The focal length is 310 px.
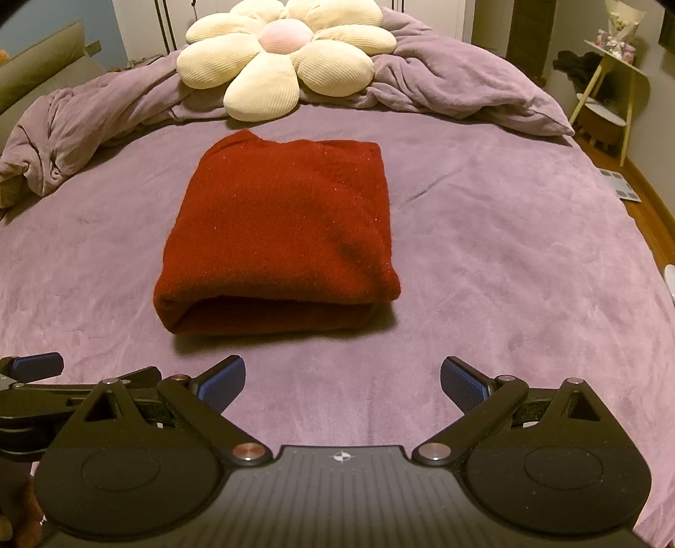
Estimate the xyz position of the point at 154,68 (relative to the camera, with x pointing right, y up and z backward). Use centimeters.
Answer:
(-48.5, 56.4, -55.6)

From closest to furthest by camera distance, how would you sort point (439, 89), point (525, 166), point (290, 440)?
point (290, 440)
point (525, 166)
point (439, 89)

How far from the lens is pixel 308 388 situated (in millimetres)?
260

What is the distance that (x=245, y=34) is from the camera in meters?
0.547

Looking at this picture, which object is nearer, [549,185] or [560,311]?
[560,311]

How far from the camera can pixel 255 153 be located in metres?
0.352

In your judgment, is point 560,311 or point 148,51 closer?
point 560,311

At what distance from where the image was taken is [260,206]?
0.887 ft

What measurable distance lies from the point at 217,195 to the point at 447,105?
46.6 centimetres

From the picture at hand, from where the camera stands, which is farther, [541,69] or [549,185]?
[541,69]

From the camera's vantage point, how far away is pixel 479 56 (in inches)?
19.04

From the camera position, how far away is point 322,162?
33.2 centimetres

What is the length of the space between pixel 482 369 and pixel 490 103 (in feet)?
1.623

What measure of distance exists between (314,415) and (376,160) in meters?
0.298

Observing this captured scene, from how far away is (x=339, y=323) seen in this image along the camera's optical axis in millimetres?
282

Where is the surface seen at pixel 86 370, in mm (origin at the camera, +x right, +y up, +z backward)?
(-304, -98, -273)

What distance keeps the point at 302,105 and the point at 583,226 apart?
585 mm

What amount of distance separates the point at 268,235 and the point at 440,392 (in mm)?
199

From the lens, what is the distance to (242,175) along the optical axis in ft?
0.997

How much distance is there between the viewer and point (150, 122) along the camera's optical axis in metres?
0.617

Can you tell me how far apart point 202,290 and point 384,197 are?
0.213 metres

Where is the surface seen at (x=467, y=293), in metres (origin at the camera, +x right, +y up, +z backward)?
(0.128, -0.006, -0.306)

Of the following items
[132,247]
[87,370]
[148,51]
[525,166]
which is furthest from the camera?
[148,51]
